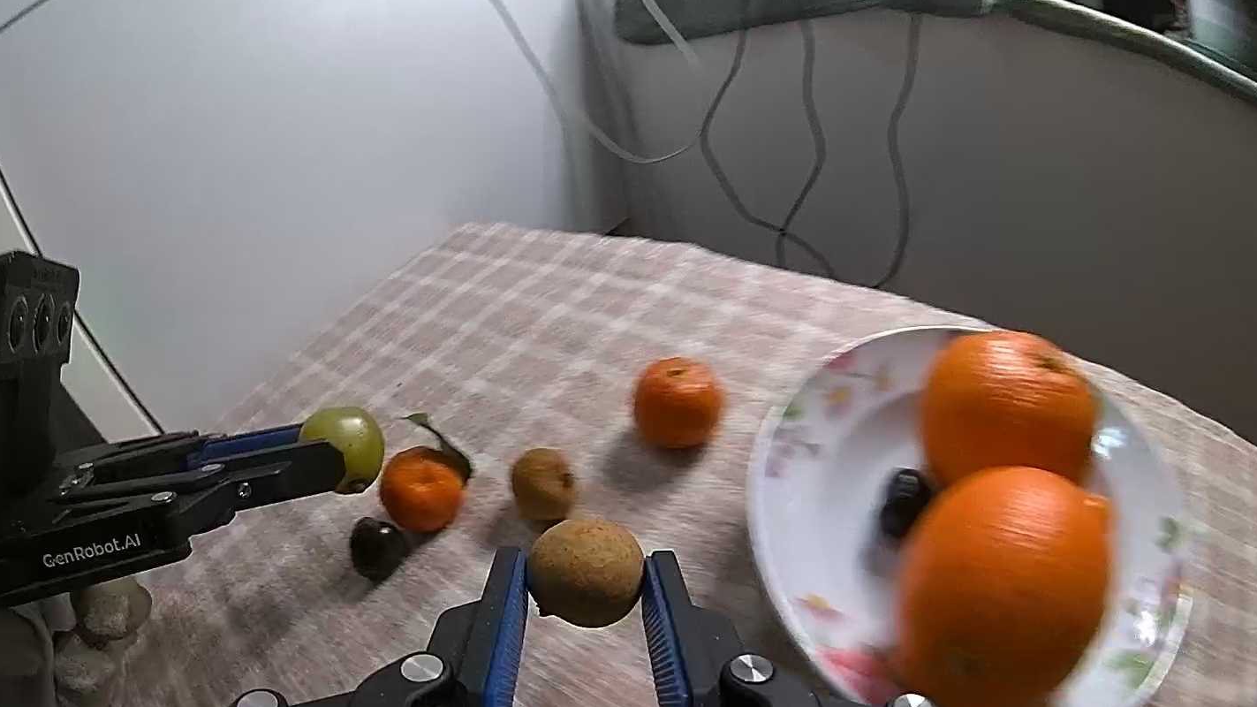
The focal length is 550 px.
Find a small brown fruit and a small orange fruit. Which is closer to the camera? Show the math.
Small brown fruit: pixel (586, 565), depth ≈ 11.1 cm
Small orange fruit: pixel (675, 393), depth ≈ 21.6 cm
Compare the depths: 11.1 < 21.6
Closer to the camera: small brown fruit
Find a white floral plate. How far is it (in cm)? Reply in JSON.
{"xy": [828, 453], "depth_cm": 18.7}
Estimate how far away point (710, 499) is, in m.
0.211
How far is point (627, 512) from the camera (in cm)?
21.7
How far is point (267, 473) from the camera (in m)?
0.157
